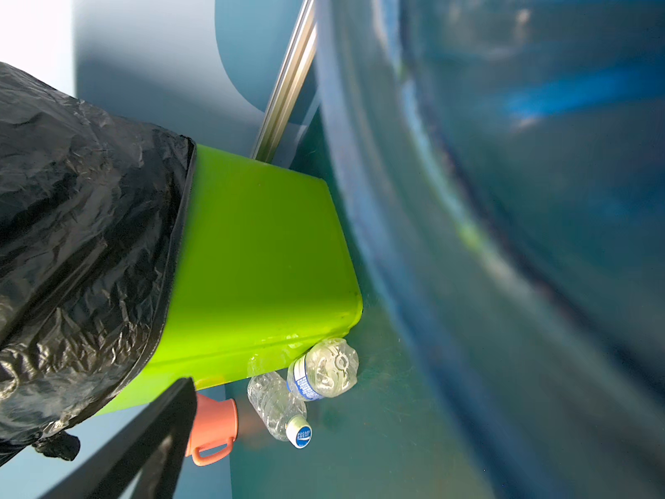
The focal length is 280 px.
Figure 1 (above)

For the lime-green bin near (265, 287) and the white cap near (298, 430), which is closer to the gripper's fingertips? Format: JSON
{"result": "lime-green bin"}

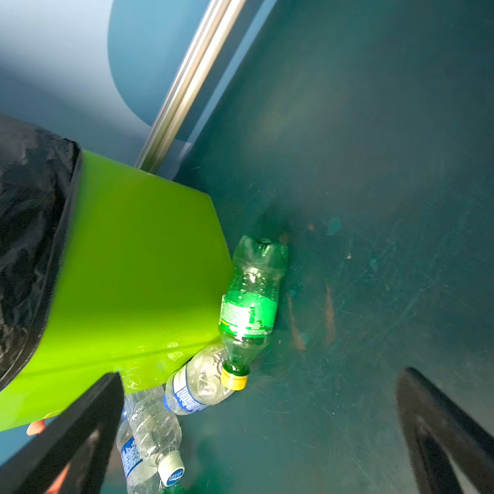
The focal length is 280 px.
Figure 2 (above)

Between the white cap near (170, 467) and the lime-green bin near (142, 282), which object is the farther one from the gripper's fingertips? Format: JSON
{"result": "white cap"}

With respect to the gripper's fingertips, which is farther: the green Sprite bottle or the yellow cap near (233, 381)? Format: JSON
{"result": "yellow cap"}

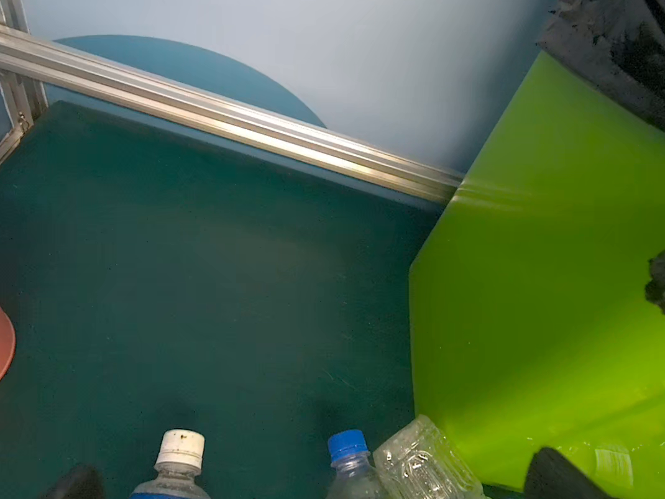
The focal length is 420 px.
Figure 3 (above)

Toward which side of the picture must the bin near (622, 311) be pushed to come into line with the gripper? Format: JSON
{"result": "left"}

